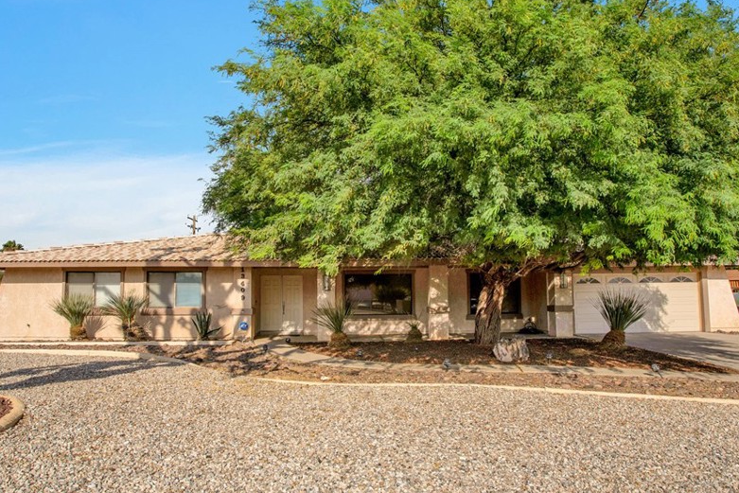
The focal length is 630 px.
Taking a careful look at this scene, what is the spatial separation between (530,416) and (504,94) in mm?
4902

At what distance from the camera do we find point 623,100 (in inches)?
362

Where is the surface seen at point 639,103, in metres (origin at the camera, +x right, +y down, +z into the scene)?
(4.52, -2.40, 10.54)

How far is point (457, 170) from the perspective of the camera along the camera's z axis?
9.36 metres

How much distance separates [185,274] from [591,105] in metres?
14.0

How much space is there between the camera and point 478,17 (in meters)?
10.2

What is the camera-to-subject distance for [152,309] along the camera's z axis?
63.9 feet

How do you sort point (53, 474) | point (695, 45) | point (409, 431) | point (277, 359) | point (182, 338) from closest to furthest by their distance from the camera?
point (53, 474) < point (409, 431) < point (695, 45) < point (277, 359) < point (182, 338)

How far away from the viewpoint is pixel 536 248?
9.15 metres

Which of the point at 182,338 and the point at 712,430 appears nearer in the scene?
the point at 712,430

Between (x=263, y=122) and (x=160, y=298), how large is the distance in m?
9.42

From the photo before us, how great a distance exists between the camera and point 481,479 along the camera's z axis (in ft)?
20.0

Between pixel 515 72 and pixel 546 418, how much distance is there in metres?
5.44

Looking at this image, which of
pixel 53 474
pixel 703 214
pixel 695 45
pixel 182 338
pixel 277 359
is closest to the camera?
pixel 53 474

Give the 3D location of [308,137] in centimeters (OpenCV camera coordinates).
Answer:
(-119, -214, 1226)

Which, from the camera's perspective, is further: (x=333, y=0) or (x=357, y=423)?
(x=333, y=0)

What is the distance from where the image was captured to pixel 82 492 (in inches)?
220

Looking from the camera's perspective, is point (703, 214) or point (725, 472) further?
point (703, 214)

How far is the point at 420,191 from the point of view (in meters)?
10.4

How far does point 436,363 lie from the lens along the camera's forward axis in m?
14.0

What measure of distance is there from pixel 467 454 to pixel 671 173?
6093 mm

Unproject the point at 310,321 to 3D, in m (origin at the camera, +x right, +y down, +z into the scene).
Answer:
(-1.82, 2.31, 19.40)

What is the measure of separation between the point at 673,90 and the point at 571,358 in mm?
7178
